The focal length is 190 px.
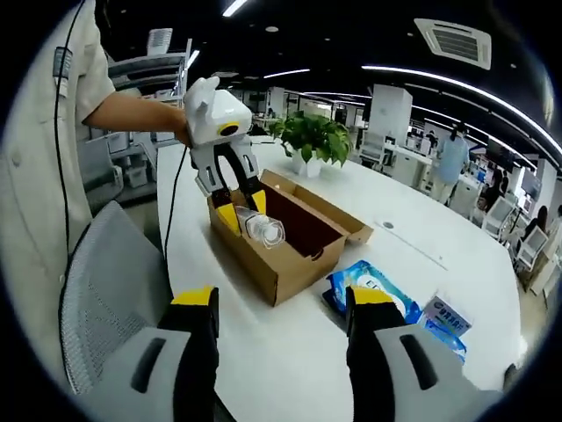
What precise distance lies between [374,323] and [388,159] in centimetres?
373.1

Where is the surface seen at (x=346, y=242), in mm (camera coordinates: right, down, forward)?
(162, 86, 442)

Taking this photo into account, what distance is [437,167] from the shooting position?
1.911 meters

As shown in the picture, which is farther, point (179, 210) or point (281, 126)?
point (281, 126)

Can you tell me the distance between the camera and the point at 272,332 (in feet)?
0.767

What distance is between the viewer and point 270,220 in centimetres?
21.1

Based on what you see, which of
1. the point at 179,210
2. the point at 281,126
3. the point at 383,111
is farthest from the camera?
the point at 383,111

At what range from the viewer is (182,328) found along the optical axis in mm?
61

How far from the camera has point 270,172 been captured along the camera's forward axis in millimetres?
524

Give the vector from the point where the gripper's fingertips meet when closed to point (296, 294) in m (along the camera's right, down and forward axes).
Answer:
(0.014, 0.098, 0.172)

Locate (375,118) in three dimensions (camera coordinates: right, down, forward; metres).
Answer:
(2.829, -2.717, 4.623)

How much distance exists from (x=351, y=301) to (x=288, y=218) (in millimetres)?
347

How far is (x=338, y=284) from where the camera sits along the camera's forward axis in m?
0.274

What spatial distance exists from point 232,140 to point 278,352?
0.307 meters

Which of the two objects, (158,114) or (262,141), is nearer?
(158,114)

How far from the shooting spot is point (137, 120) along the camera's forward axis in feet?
0.646

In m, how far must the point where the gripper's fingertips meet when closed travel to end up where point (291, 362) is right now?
0.172

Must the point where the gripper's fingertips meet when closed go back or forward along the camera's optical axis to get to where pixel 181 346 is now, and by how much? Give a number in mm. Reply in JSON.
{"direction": "back", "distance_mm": 79}

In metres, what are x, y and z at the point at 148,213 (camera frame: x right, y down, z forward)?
(-1.535, 0.061, 1.735)

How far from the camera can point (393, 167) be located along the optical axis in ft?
9.253

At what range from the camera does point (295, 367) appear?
0.185m

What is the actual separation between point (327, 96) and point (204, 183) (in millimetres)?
6538

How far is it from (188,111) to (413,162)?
3254 millimetres

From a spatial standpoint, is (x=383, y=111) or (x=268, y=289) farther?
(x=383, y=111)

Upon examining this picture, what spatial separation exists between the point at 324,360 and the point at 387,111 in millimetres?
5936

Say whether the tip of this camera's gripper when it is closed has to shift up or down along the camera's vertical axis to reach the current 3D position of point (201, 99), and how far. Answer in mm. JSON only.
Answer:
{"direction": "up", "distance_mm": 175}

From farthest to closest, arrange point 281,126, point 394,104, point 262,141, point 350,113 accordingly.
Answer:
point 350,113 → point 394,104 → point 262,141 → point 281,126
